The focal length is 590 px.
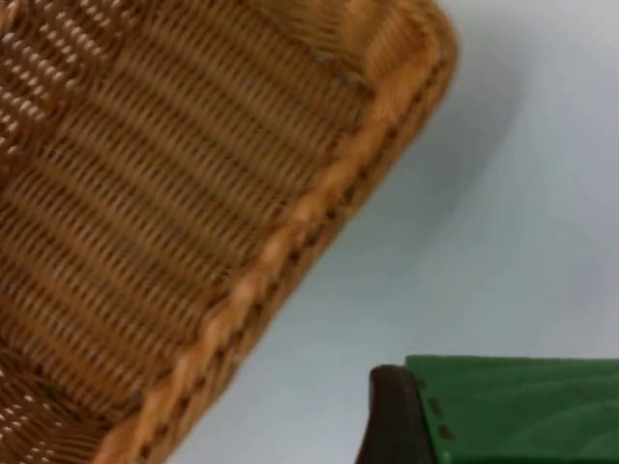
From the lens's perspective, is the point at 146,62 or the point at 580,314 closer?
the point at 580,314

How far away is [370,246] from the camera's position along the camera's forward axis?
1.024 ft

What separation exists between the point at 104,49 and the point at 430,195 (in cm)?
19.2

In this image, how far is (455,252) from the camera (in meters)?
0.309

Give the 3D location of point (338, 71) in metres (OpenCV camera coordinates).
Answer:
(0.016, -0.095, 0.317)

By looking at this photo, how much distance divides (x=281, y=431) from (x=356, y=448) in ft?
0.126

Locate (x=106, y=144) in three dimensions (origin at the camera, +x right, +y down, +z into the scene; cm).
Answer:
(-10.8, -5.6, 31.9)

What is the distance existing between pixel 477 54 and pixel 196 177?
0.167 meters

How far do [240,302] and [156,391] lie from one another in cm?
6.9

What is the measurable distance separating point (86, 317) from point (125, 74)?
0.133 m

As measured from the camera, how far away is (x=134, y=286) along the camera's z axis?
30.6 centimetres

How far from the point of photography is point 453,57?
259 mm

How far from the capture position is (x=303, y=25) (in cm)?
31.5

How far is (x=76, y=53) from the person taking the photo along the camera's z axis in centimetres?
31.2

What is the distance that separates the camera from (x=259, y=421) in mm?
302

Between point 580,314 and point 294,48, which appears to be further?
point 294,48

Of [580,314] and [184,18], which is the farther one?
[184,18]

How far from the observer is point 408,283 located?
308mm

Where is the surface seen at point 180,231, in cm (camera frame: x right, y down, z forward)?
(-6.7, -0.9, 30.9)

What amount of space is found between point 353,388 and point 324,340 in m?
0.028

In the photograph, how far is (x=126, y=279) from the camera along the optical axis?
30.7 centimetres
